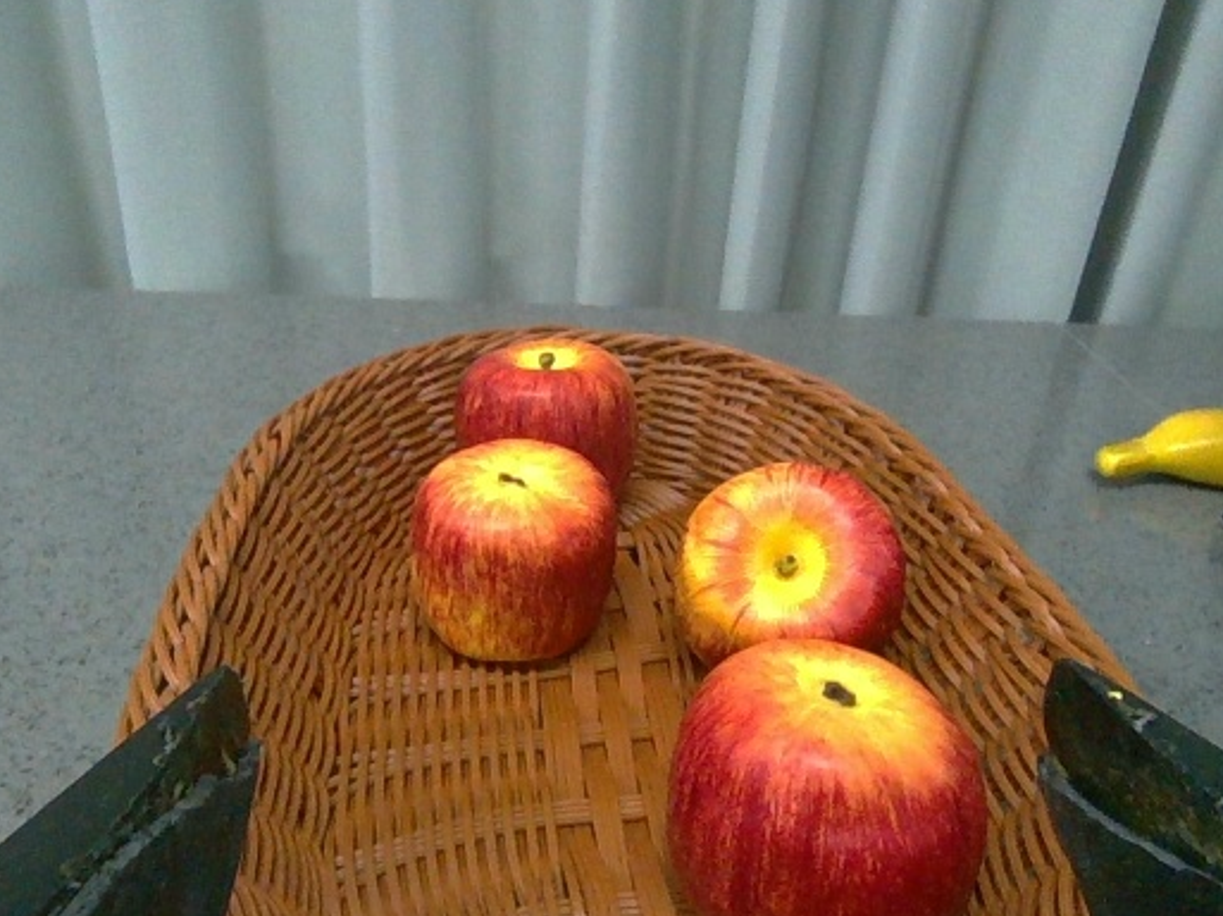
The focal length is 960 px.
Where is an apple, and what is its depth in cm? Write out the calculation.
Location: (826, 814)
Endpoints: (668, 815), (985, 815)
Apparent size = 985 - 668 = 317 px
True size ≈ 6.6 cm
Distance from the camera = focal length · true size / apparent size = 960 · 6.6 / 317 = 20.0 cm
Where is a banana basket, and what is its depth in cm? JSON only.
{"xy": [456, 857], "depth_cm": 24.5}
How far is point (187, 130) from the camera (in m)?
0.609
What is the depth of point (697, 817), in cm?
20.4
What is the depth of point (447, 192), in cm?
63.1
